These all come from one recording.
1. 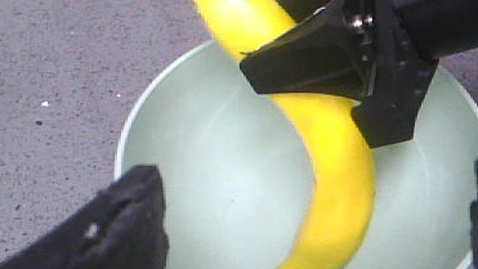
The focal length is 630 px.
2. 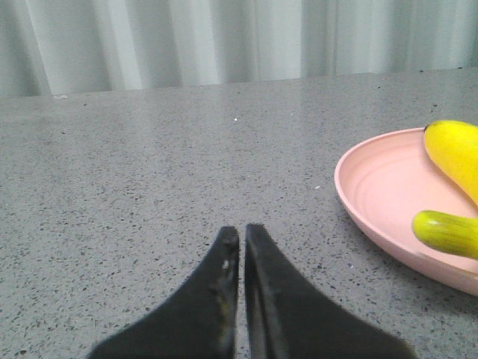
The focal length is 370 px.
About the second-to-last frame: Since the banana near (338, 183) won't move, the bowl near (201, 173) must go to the right in the image to meet it.
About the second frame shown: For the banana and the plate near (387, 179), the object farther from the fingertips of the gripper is the plate.
